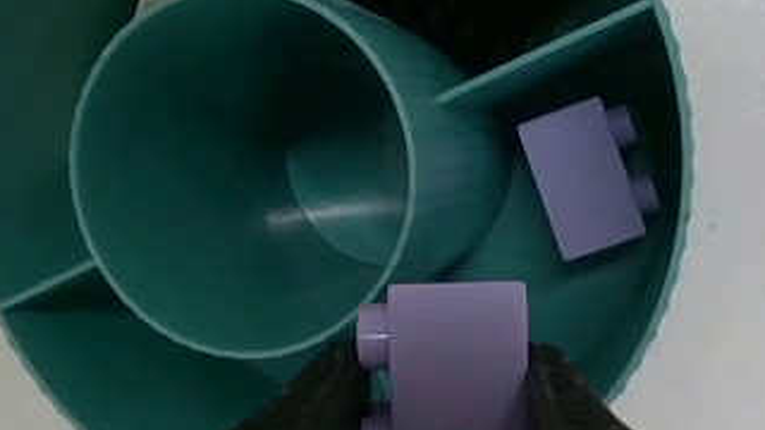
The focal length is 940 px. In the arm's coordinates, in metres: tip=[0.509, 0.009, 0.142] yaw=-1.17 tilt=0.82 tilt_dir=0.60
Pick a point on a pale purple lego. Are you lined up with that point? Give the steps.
Pale purple lego: at (594, 204)
Spot straight below the gripper: (443, 361)
Error right in the picture ≈ 0.019 m
Error up in the picture ≈ 0.024 m
Picture right, in the arm's axes = (cos(yaw), sin(yaw)) = (cos(-1.17), sin(-1.17)) = (0.390, -0.921)
Picture up, in the arm's axes = (-sin(yaw), cos(yaw)) = (0.921, 0.390)
Move = error right * picture right + error up * picture up = 0.019 * (0.390, -0.921) + 0.024 * (0.921, 0.390) = (0.030, -0.008) m
Goal = tip + move = (0.509, 0.009) + (0.030, -0.008) = (0.539, 0.001) m
Length of the move = sqrt(0.030^2 + (-0.008)^2) = 0.031 m
Lined up (within 0.02 m)? 0.031 >= 0.02, so no
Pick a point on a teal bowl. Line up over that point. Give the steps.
Teal bowl: at (204, 173)
Spot straight below the gripper: (443, 361)
Error right in the picture ≈ -0.066 m
Error up in the picture ≈ 0.031 m
Picture right, in the arm's axes = (cos(yaw), sin(yaw)) = (cos(-1.17), sin(-1.17)) = (0.390, -0.921)
Picture up, in the arm's axes = (-sin(yaw), cos(yaw)) = (0.921, 0.390)
Move = error right * picture right + error up * picture up = -0.066 * (0.390, -0.921) + 0.031 * (0.921, 0.390) = (0.003, 0.073) m
Goal = tip + move = (0.509, 0.009) + (0.003, 0.073) = (0.512, 0.082) m
Length of the move = sqrt(0.003^2 + 0.073^2) = 0.073 m
Already lined up (within 0.02 m)? 0.073 >= 0.02, so no
